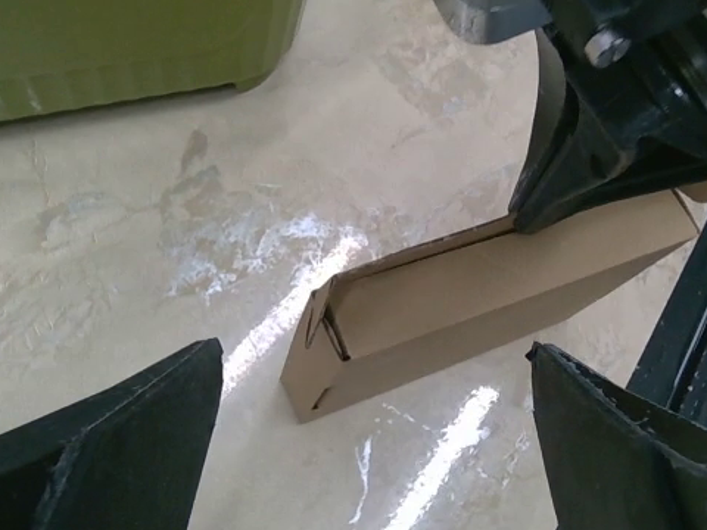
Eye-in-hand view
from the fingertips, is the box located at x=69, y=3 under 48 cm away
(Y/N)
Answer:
Y
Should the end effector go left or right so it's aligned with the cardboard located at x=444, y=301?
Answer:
Right, judging by the image.
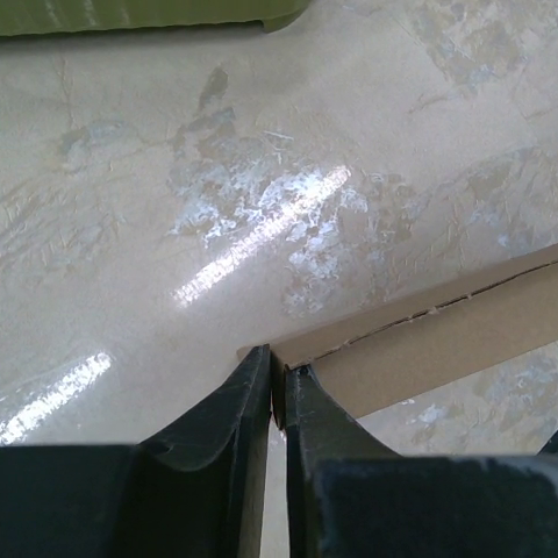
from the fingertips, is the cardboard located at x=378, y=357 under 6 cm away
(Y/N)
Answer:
Y
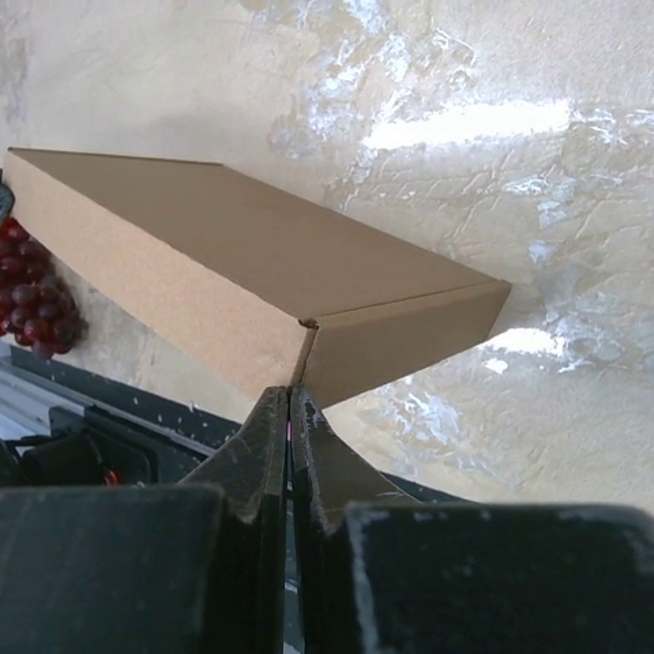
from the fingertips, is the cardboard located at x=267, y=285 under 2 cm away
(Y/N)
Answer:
N
